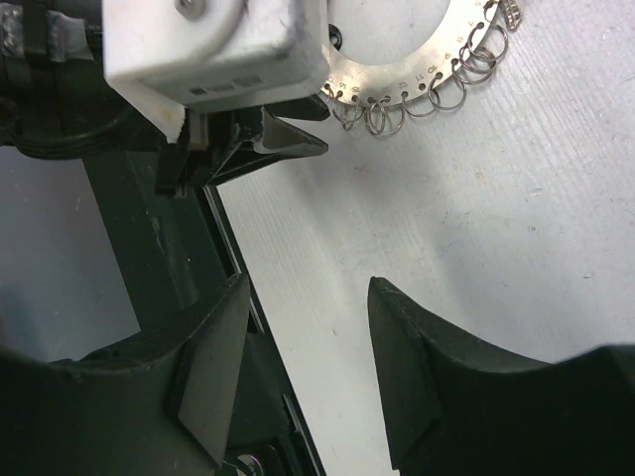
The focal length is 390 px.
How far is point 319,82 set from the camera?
0.309 ft

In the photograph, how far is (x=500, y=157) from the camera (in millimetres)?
230

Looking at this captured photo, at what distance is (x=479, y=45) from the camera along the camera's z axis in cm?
23.0

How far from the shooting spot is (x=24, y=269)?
0.507 m

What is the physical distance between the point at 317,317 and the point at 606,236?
0.628 ft

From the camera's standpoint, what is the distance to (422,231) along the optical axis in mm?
256

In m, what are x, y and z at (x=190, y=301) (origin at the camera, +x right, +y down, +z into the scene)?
(-0.117, 0.061, 0.364)

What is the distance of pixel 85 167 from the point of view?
1.380 ft

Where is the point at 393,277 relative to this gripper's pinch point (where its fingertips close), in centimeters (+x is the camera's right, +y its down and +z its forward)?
(5.6, 0.9, 11.9)

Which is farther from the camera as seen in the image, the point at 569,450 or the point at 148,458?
the point at 148,458

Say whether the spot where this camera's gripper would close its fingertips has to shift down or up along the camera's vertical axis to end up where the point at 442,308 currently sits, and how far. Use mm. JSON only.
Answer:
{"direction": "down", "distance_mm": 28}

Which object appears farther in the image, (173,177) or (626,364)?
(173,177)

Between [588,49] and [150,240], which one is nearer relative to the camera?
[588,49]

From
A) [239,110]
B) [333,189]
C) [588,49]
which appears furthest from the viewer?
[333,189]

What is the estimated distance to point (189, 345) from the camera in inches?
3.23

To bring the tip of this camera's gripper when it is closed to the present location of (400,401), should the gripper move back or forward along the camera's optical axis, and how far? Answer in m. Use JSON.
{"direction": "back", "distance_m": 0.052}

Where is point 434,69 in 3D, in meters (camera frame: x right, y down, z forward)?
(0.074, -0.104, 0.242)

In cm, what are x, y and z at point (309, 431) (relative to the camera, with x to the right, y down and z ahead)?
(-0.5, 15.8, 31.5)

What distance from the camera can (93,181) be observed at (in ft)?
1.368

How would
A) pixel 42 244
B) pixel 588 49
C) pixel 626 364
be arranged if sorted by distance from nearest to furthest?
pixel 626 364 < pixel 588 49 < pixel 42 244

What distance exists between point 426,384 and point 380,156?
0.208 meters

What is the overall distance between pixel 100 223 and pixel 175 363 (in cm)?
40.5

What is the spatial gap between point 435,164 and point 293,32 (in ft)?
0.630

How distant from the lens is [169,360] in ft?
0.234

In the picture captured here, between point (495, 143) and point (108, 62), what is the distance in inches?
8.37

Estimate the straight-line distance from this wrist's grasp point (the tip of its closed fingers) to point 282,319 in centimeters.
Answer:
17.5

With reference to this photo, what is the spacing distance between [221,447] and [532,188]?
0.209 meters
